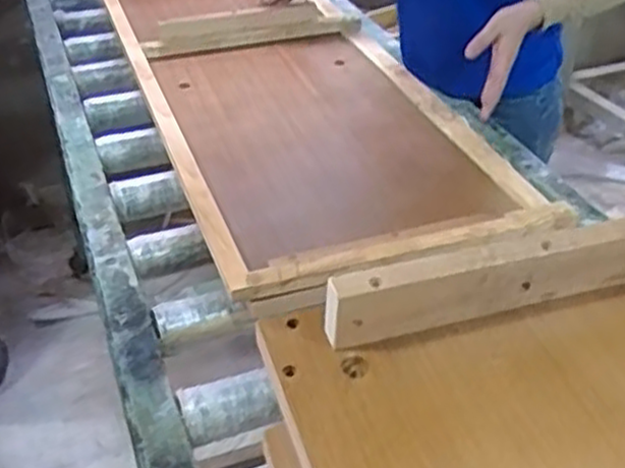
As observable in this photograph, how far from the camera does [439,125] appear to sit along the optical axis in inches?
50.70

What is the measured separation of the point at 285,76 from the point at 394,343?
92.8 centimetres

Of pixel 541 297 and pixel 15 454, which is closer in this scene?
pixel 541 297

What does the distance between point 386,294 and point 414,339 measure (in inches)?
2.10

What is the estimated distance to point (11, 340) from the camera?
1.950m

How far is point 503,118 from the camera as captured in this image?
1338 millimetres

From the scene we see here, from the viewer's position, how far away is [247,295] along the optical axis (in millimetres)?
909

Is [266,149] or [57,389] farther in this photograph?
[57,389]

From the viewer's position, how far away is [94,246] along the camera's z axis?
1.057 m

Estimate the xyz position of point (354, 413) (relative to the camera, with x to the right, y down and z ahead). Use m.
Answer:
(0.028, 0.120, 0.527)

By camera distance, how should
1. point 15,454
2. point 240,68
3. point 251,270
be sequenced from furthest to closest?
point 15,454 → point 240,68 → point 251,270

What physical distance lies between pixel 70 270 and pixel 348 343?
5.577 ft

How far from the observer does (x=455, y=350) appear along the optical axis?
1.864 feet

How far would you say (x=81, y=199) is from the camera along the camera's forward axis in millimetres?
1137

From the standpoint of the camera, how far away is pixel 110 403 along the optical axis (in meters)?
1.787

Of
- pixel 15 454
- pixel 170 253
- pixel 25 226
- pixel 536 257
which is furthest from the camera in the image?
pixel 25 226

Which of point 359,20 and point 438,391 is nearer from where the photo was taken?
point 438,391

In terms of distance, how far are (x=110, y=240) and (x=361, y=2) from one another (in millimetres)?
1694

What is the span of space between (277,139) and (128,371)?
0.518 m

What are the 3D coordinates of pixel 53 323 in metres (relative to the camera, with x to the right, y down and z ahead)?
(-0.645, 0.222, 1.979)

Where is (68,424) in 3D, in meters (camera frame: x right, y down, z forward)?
(-0.536, 0.419, 1.748)

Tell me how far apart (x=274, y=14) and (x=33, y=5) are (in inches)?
26.28

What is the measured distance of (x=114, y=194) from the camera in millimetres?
1156
